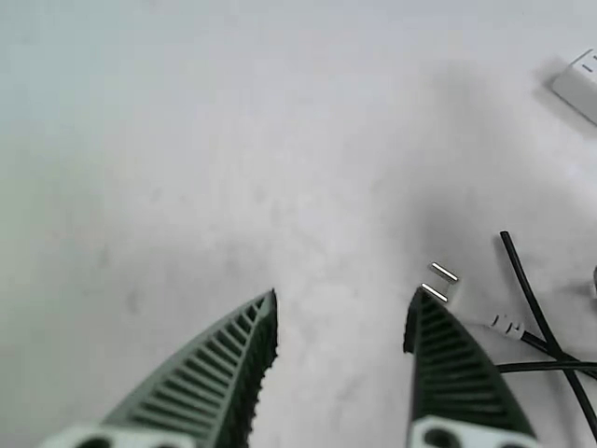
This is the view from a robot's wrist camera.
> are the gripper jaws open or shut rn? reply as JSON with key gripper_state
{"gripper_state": "open"}
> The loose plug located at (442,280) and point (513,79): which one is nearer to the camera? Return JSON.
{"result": "loose plug located at (442,280)"}
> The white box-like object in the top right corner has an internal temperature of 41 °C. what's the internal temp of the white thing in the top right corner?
41 °C
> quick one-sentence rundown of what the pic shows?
Two dark ribbed gripper fingers over a pale surface, with a white two-prong plug on a black cable at the right and part of a white box-like object in the top right corner.
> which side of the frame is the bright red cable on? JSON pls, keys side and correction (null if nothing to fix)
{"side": "right", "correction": "the cable is black, not red"}
